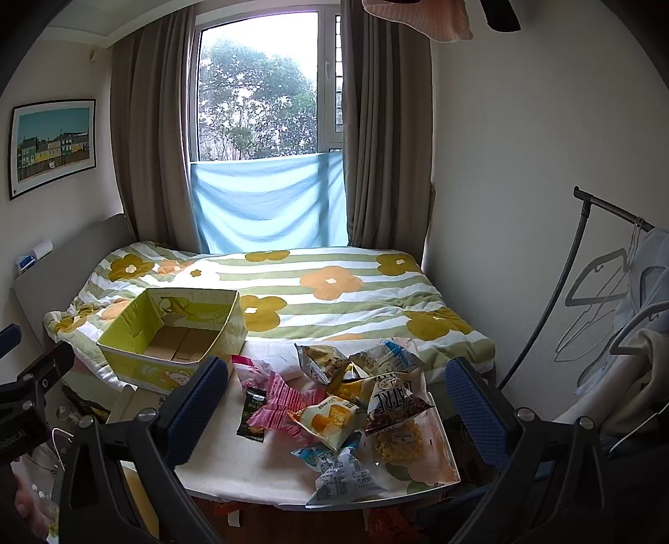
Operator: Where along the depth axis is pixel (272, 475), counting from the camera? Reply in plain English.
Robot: Pixel (272, 475) sits 0.328 m from the camera.
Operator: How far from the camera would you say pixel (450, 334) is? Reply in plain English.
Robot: From the look of it, pixel (450, 334) is 0.782 m from the camera.
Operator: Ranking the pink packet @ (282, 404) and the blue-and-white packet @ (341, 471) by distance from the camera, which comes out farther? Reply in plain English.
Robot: Checking the pink packet @ (282, 404) against the blue-and-white packet @ (341, 471), the farther from the camera turns out to be the pink packet.
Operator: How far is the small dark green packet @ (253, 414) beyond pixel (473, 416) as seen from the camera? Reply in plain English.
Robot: Behind pixel (473, 416), at a greater camera distance, sits the small dark green packet @ (253, 414), by 0.300 m.
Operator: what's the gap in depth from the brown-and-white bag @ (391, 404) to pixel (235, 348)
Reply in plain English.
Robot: The depth of pixel (235, 348) minus the depth of the brown-and-white bag @ (391, 404) comes out to 0.179 m.
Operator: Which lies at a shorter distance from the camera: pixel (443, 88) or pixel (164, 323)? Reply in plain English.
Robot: For pixel (443, 88) versus pixel (164, 323), closer to the camera is pixel (164, 323).
